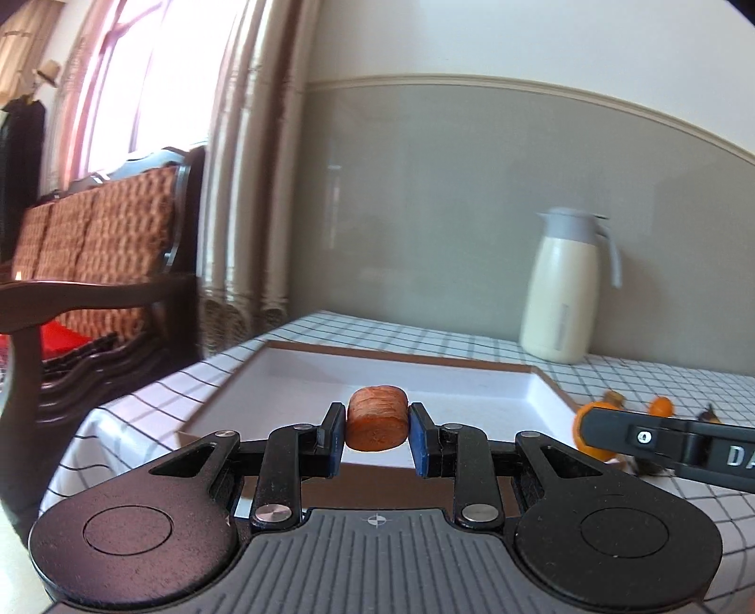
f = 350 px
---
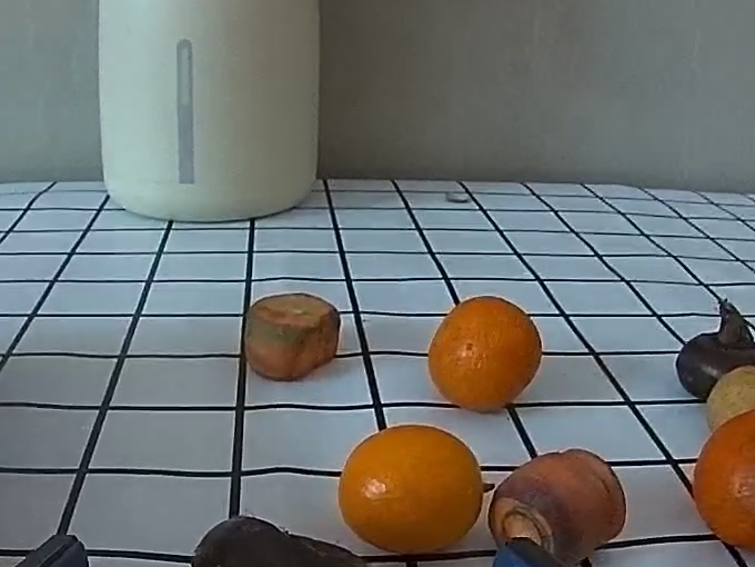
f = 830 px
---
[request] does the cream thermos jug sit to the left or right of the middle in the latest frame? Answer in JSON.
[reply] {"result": "left"}
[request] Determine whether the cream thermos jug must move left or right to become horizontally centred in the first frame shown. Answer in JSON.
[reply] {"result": "left"}
